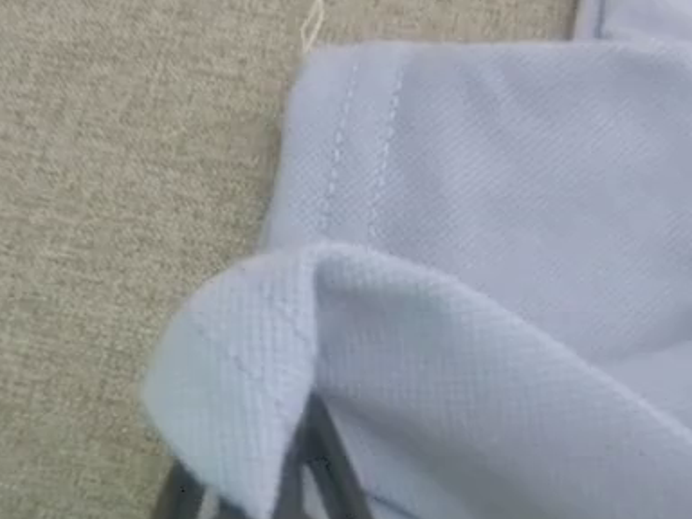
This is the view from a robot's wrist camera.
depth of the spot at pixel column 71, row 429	13.2 centimetres
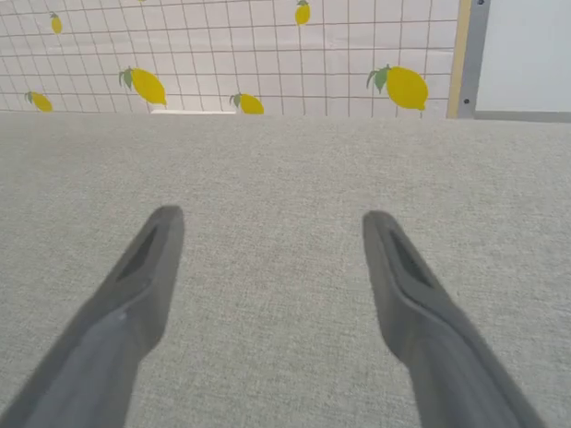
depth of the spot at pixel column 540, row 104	104.9 centimetres
